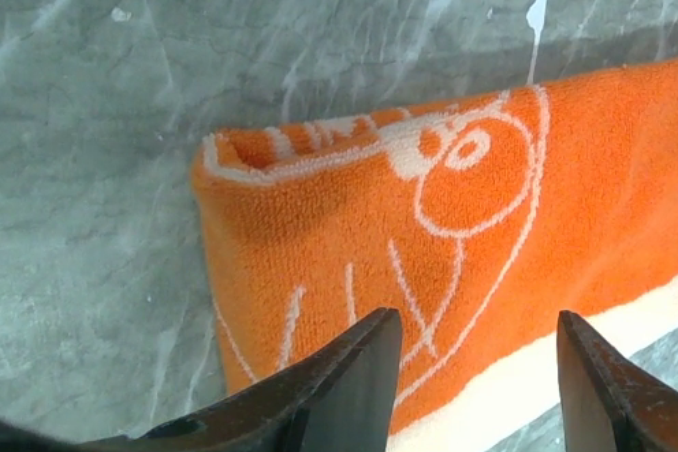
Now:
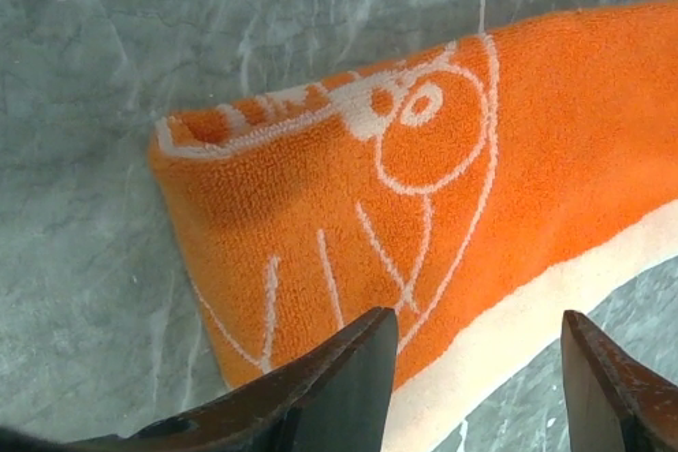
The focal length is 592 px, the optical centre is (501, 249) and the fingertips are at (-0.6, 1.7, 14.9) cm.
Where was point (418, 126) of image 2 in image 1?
[462, 170]
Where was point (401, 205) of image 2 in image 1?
[433, 246]
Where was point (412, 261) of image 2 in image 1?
[436, 304]
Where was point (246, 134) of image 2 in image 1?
[292, 163]
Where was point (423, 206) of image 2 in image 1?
[455, 250]
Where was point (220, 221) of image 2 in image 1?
[252, 246]
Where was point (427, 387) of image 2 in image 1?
[431, 430]
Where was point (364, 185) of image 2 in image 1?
[399, 223]
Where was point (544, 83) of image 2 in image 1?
[595, 140]
